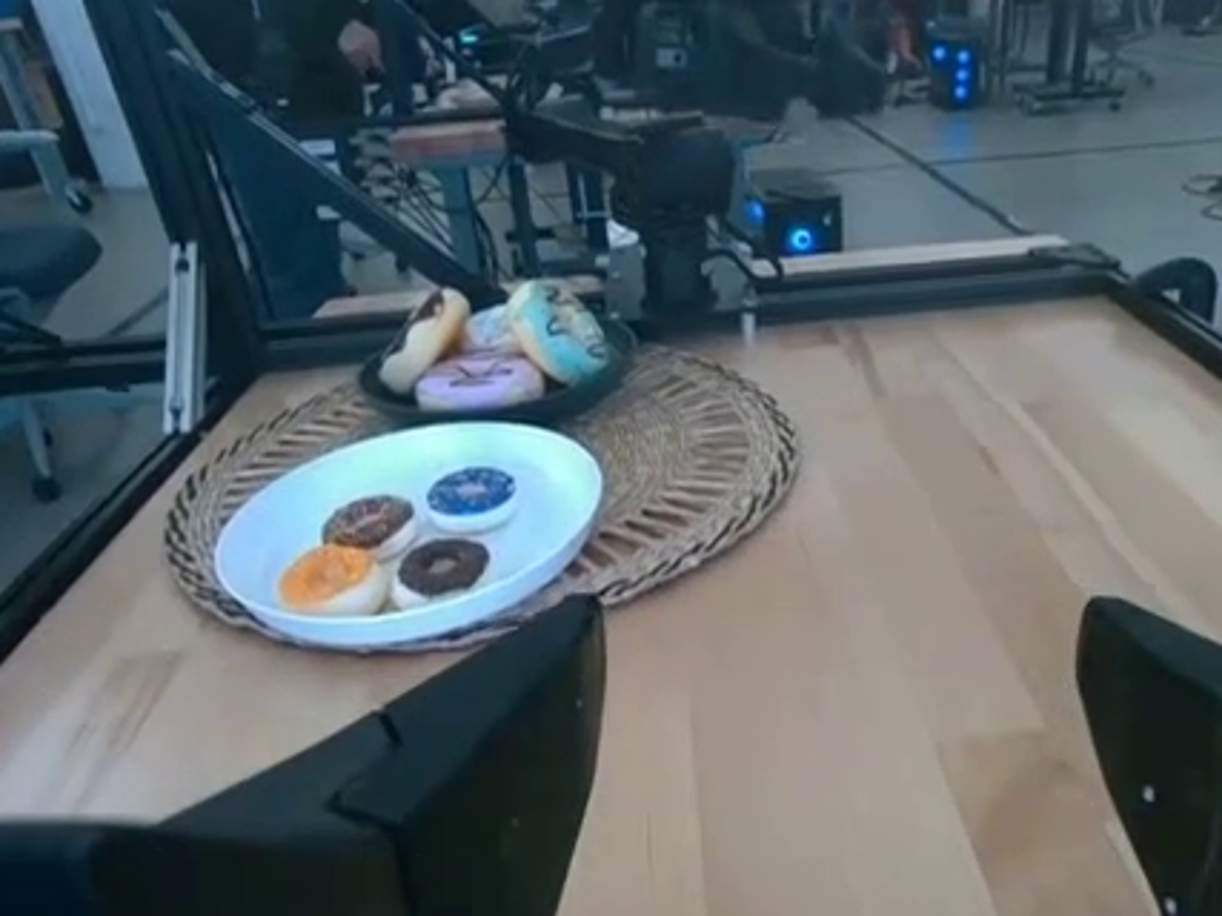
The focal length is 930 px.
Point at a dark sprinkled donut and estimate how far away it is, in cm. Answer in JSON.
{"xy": [376, 516], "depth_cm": 48.6}
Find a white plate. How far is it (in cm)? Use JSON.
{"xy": [393, 462], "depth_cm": 55.5}
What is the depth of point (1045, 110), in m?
5.112
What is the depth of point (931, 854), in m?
0.322
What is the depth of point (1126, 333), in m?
0.727
